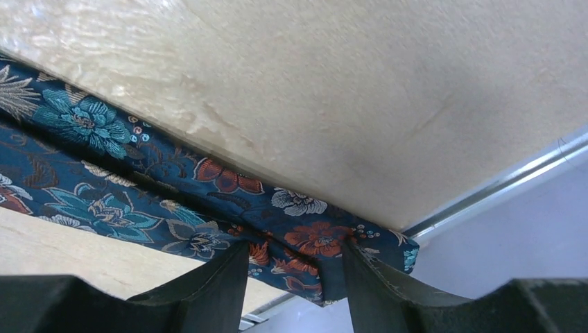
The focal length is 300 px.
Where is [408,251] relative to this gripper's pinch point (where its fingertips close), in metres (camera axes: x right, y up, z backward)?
(0.058, -0.005, -0.006)

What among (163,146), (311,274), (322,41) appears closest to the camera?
(322,41)

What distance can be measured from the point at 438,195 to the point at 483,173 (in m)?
0.02

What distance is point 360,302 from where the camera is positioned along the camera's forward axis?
3.91 inches

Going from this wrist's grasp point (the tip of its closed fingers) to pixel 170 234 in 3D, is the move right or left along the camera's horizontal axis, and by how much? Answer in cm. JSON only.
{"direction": "left", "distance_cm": 5.7}

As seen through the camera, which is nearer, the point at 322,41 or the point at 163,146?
the point at 322,41

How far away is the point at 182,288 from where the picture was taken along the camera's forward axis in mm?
80

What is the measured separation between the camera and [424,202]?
5.41 inches

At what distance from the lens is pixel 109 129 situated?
0.351 ft

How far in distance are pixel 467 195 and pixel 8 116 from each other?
0.596 ft

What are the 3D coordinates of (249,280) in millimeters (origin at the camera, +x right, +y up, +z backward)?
(-35, -78, -211)

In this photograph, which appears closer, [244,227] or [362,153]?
[362,153]

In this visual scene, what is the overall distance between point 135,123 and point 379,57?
0.09 metres

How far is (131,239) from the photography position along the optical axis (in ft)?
0.46

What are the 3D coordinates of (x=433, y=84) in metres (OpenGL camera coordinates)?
(0.043, 0.028, -0.097)

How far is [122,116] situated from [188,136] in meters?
0.02

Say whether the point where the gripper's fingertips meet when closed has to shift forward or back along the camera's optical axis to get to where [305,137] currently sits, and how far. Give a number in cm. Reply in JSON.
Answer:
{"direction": "back", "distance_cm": 3.3}

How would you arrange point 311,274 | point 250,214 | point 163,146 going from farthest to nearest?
point 311,274 > point 250,214 > point 163,146

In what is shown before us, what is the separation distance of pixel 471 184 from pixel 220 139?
0.350 ft

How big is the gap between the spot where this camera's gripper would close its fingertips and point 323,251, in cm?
1.6

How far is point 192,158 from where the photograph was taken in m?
0.12

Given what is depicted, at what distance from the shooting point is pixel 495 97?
99 millimetres

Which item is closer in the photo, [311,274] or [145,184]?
[145,184]

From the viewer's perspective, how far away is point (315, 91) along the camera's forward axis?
99mm

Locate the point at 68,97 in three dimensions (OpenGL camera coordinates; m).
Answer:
(-0.077, 0.024, -0.099)

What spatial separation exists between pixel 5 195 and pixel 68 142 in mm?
40

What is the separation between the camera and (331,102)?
4.03 inches
